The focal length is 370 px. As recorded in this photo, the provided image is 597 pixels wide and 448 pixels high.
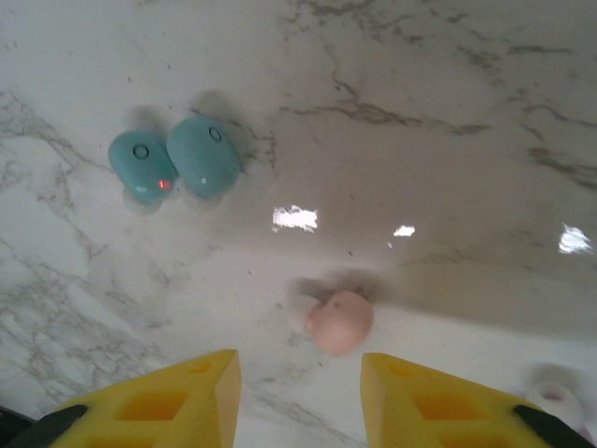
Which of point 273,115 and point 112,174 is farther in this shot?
point 112,174

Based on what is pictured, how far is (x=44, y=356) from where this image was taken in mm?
224

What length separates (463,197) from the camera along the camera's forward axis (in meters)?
0.085

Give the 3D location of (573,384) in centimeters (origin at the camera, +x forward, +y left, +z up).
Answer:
(9.6, -7.3, -4.3)

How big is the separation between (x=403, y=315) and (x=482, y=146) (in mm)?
53

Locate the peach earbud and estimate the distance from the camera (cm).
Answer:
(340, 323), 10.4 cm

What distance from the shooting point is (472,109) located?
76mm

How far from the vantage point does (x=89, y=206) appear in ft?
0.459

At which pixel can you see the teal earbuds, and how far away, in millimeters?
(178, 166), 95 millimeters

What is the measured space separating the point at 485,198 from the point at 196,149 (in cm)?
7.0

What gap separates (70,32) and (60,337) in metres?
0.167

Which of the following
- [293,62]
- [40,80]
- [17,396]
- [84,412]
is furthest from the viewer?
[17,396]

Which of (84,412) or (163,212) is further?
(163,212)

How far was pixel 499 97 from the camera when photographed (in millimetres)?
73

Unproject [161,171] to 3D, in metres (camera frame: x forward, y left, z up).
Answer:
(0.105, 0.039, 0.015)

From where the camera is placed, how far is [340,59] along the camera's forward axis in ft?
0.267

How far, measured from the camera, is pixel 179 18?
0.299 ft

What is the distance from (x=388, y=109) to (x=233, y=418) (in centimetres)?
8.1

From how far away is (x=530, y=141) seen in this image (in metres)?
0.074
